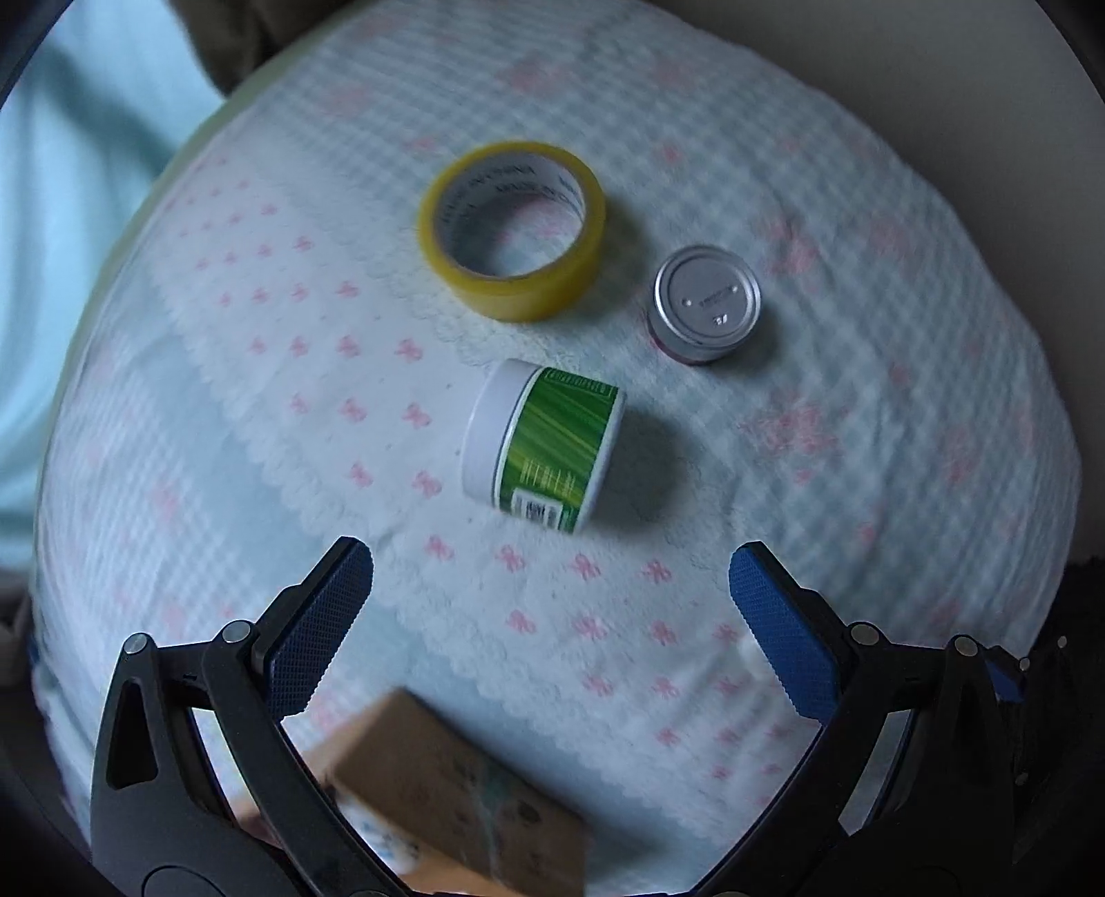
1. If this photo were turned upside down, which would then appear higher in it: the green-labelled white plastic jar or the yellow tape roll?
the green-labelled white plastic jar
2. If you crop this photo from the bottom edge upward, is the green-labelled white plastic jar the last of the two to be cut away, compared with the yellow tape roll?
no
